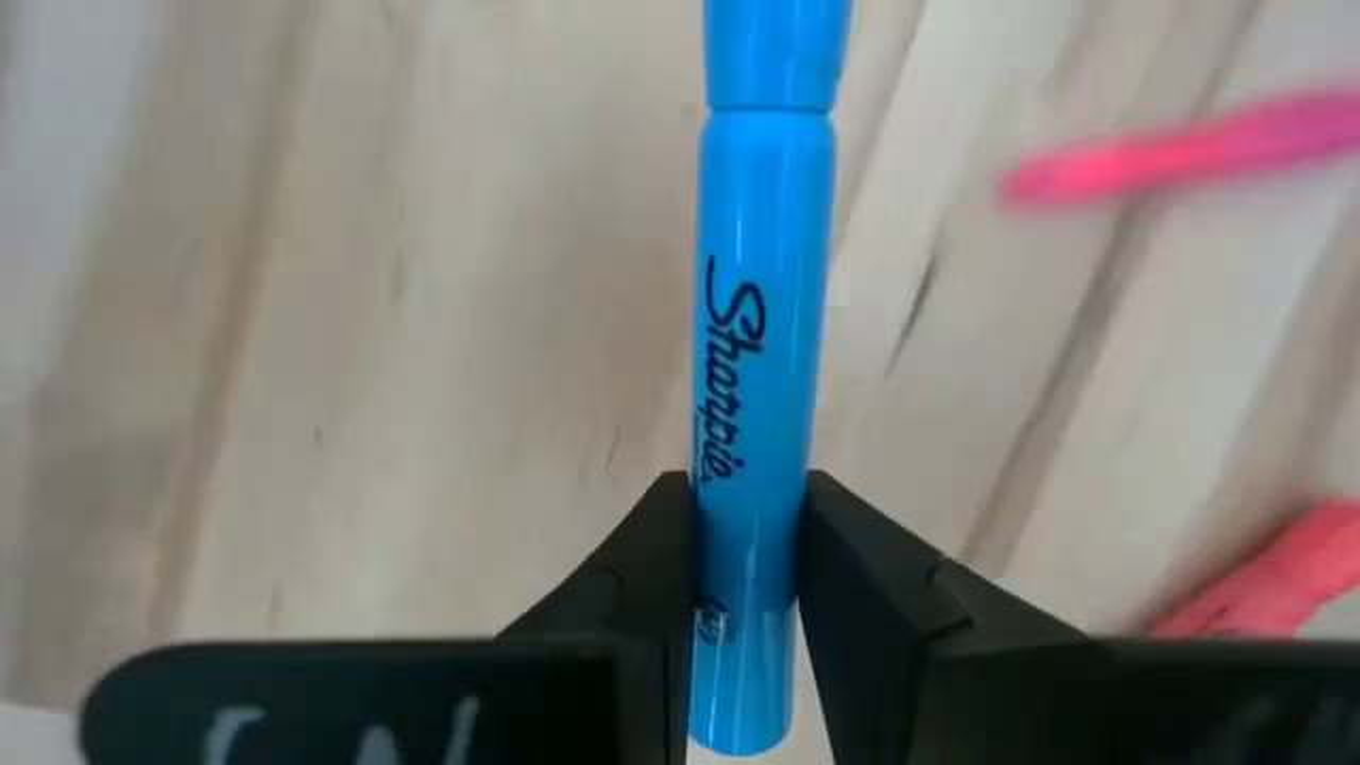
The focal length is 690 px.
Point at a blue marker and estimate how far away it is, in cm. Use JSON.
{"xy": [772, 39], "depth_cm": 7.5}
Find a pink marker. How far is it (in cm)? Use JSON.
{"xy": [1301, 128], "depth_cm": 15.3}
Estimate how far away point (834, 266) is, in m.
0.149
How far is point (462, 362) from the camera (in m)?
0.144
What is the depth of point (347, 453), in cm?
14.5
